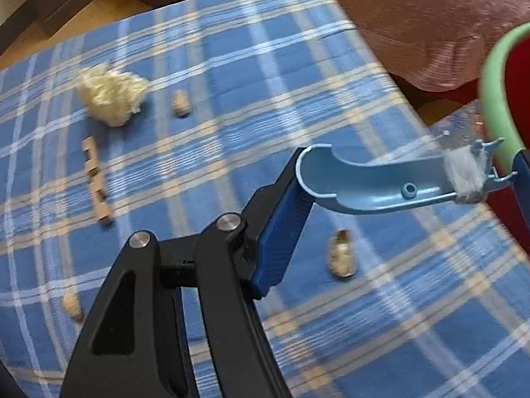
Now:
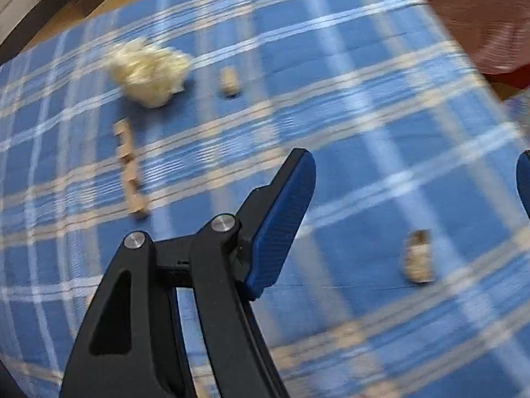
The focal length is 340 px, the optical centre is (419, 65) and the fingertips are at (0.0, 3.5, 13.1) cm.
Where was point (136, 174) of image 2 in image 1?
[102, 185]
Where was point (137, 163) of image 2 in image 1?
[102, 176]
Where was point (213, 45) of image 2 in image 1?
[167, 70]
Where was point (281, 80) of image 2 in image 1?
[225, 101]
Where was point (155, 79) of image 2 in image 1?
[116, 101]
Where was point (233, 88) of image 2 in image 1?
[184, 108]
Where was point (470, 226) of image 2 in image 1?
[388, 228]
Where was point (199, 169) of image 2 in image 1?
[156, 181]
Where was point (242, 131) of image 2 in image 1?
[191, 146]
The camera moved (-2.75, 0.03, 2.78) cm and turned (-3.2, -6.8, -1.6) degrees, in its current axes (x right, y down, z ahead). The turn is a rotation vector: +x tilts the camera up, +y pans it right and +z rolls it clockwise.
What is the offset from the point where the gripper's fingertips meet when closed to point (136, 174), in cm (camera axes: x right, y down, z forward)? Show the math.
In image 1: (102, 185)
Lens distortion: too large to triangulate
Estimated depth ~ 15.7 cm
Right of the camera ~ -18.7 cm
Down from the camera ~ 7.2 cm
Offset = (right, down, depth) - fingertips = (-18.7, 7.2, 15.7) - (0.0, 3.5, 13.1) = (-18.7, 3.7, 2.6) cm
Between the fingers? no
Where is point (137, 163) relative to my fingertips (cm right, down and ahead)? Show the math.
In image 1: (102, 176)
Lens distortion: too large to triangulate
Estimated depth ~ 16.5 cm
Right of the camera ~ -19.3 cm
Down from the camera ~ 6.8 cm
Offset = (right, down, depth) - fingertips = (-19.3, 6.8, 16.5) - (0.0, 3.5, 13.1) = (-19.3, 3.3, 3.4) cm
Between the fingers? no
